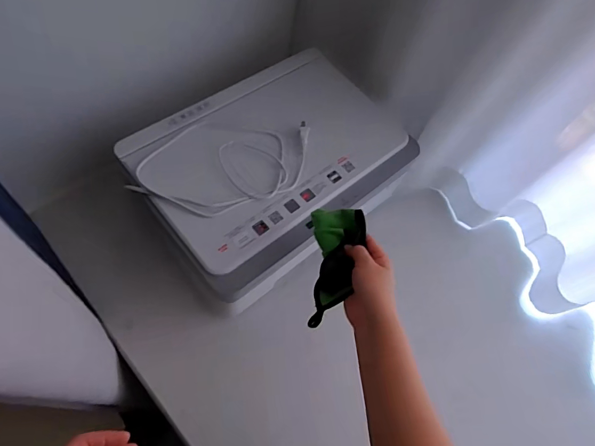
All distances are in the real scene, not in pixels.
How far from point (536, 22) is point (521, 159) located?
23.5 centimetres

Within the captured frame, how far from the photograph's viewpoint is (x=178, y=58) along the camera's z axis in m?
0.684

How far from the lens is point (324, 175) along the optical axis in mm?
657

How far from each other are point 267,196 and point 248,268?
0.118 metres

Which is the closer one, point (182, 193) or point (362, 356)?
point (362, 356)

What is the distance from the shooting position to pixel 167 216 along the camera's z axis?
583mm

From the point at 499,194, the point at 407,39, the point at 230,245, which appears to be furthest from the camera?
the point at 499,194

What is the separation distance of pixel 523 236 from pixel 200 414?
74.1 centimetres

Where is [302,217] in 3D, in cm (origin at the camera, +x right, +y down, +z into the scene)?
(0.7, -0.9, 61.2)

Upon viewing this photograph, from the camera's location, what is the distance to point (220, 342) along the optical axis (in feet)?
2.226

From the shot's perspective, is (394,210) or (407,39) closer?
(407,39)

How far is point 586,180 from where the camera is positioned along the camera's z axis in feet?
2.332

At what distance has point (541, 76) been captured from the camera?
1.976ft

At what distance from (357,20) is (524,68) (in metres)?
0.305

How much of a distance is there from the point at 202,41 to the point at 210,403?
0.616 meters

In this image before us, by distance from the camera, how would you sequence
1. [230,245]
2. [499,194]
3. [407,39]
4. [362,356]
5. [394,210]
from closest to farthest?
[362,356] → [230,245] → [407,39] → [499,194] → [394,210]

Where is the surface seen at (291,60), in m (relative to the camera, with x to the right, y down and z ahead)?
(-0.010, -0.304, 0.733)

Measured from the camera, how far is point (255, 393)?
0.655 meters

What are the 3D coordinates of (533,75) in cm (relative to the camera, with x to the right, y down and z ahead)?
(36.7, -22.9, 60.9)

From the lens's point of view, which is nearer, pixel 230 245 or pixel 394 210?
pixel 230 245

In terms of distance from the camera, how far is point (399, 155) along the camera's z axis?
2.319ft

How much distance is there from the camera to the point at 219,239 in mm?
579

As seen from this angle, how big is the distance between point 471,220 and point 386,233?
221 millimetres
